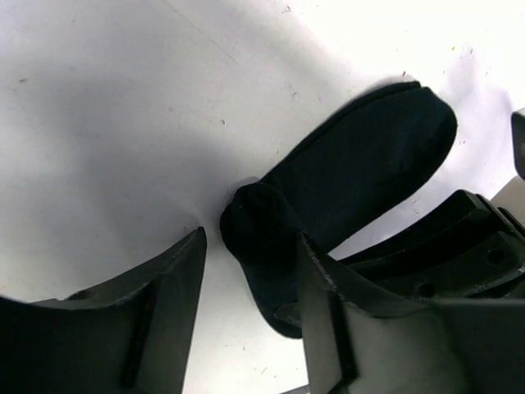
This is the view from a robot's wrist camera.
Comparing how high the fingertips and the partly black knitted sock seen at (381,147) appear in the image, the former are lower.
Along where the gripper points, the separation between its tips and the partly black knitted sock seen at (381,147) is 5.8 centimeters.
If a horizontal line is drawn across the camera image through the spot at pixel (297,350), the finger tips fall above it.
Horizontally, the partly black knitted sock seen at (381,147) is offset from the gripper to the right.
